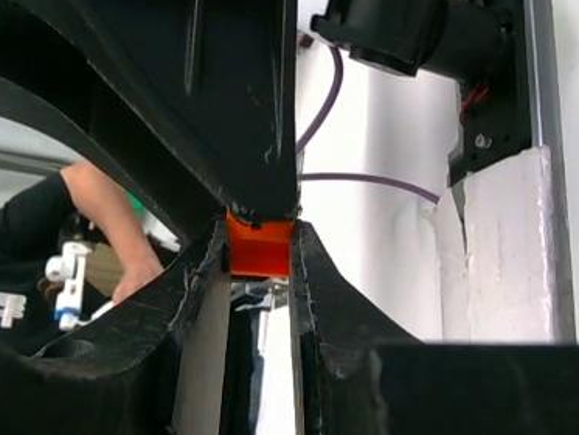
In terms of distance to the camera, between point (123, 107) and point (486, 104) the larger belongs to point (486, 104).
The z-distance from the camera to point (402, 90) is six hundred seventy-one millimetres.
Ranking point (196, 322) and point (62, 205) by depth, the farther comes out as point (62, 205).
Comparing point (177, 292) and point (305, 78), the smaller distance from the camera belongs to point (177, 292).
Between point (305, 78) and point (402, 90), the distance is three hundred seventy-three millimetres.
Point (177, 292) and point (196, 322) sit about ten millimetres from each other.
